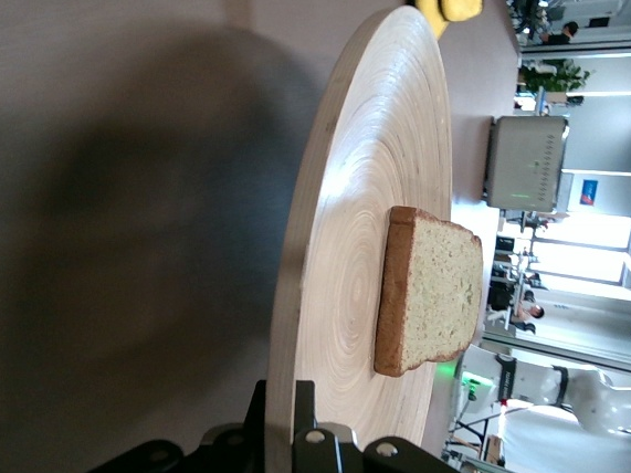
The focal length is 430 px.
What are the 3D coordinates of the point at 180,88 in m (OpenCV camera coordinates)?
(-0.055, -0.060, 0.175)

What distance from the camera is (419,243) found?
10.83 inches

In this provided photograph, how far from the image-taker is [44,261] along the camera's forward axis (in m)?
0.134

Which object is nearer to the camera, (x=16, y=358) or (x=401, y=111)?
(x=16, y=358)

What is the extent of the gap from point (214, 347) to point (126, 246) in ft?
0.258

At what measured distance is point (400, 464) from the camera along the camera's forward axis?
103mm

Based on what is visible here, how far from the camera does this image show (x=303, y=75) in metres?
0.260

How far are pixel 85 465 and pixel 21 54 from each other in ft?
0.463

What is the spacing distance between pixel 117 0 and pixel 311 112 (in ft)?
0.472

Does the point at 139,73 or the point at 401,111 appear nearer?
the point at 139,73

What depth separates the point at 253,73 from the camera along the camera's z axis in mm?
217

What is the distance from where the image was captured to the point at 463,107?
0.744 metres

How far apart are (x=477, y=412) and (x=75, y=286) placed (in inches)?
49.68

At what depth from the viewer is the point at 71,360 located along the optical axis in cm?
14.6

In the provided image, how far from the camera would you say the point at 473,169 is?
955 millimetres

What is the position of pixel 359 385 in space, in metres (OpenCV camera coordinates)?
(0.026, 0.087, 0.249)

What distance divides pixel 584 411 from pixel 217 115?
129.8 centimetres

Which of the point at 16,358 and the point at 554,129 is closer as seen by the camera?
the point at 16,358

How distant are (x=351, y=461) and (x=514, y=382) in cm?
121.9

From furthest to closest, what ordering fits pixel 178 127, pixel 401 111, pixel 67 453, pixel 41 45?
pixel 401 111 > pixel 178 127 > pixel 67 453 > pixel 41 45

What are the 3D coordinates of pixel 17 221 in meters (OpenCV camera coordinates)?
(-0.088, -0.004, 0.125)

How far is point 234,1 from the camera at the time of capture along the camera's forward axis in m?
0.198

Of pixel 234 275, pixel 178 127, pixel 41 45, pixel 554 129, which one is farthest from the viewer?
pixel 554 129
